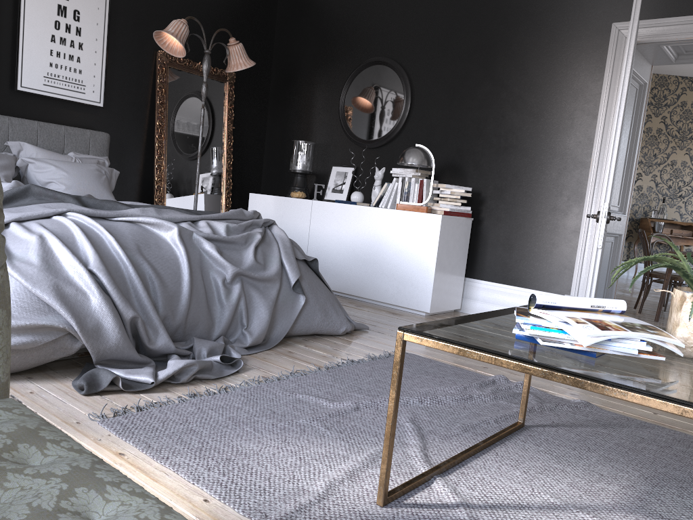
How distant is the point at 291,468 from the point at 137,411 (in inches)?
29.1

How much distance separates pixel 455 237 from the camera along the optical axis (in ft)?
17.3

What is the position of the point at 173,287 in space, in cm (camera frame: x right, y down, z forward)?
(-91, 8, 316)

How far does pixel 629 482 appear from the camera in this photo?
86.9 inches

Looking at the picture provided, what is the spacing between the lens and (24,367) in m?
2.62

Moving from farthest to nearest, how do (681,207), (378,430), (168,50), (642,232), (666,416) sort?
(681,207), (642,232), (168,50), (666,416), (378,430)

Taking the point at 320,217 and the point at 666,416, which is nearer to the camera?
the point at 666,416

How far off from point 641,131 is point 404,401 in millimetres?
3879

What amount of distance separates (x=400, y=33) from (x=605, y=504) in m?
5.12

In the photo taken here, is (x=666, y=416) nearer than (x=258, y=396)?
No

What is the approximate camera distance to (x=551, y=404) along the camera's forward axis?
2991 millimetres

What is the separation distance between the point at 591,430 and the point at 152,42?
532 centimetres

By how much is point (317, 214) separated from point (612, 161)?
9.40ft

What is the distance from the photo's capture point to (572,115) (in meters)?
4.97

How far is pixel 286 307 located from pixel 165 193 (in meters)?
2.96

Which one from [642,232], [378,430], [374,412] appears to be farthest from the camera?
[642,232]

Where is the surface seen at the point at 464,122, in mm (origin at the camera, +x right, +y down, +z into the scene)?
(1101, -1389, 5593)

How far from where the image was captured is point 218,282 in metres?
3.41

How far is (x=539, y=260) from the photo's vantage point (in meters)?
5.18

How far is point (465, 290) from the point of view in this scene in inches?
221

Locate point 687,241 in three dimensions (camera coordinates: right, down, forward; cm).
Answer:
(619, -56, 1091)

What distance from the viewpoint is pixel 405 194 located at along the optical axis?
557cm
